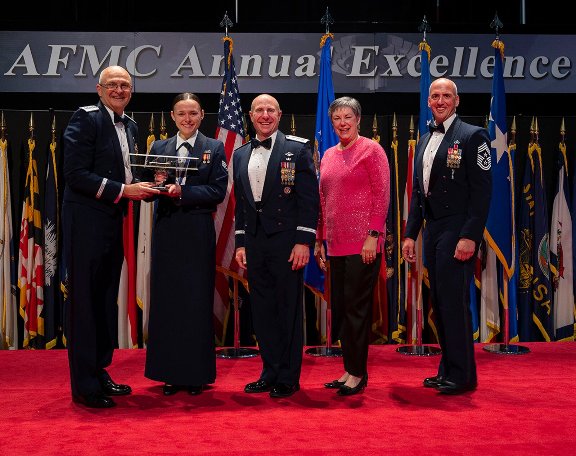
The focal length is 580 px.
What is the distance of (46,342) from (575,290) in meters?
4.42

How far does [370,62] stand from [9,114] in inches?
121

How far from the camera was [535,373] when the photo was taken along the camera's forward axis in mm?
3529

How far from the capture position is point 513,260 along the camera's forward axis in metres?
4.35

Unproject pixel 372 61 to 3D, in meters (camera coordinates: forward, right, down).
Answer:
(5.11, 0.74, -1.46)

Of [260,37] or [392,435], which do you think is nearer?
[392,435]

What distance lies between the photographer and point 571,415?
2.68 meters

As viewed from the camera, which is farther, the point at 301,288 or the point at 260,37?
the point at 260,37

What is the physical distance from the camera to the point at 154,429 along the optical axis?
98.8 inches

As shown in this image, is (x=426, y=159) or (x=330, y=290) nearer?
(x=426, y=159)

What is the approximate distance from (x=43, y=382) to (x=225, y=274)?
5.22 feet

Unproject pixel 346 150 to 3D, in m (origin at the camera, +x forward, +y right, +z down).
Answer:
(3.13, 0.31, -0.41)

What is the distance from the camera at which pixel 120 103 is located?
303 cm

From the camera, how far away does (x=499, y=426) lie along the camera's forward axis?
2521 millimetres

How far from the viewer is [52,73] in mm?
5039

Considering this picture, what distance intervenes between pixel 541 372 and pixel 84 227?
2791 mm

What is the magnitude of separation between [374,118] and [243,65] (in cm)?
127

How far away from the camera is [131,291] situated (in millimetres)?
4688

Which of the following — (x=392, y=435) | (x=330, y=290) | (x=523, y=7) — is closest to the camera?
(x=392, y=435)

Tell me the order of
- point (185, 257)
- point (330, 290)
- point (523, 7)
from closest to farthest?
point (185, 257)
point (330, 290)
point (523, 7)

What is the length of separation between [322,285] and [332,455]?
2.18 m

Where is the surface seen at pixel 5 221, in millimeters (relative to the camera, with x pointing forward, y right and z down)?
(4672, -2263, -55)

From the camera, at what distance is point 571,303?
4.80m
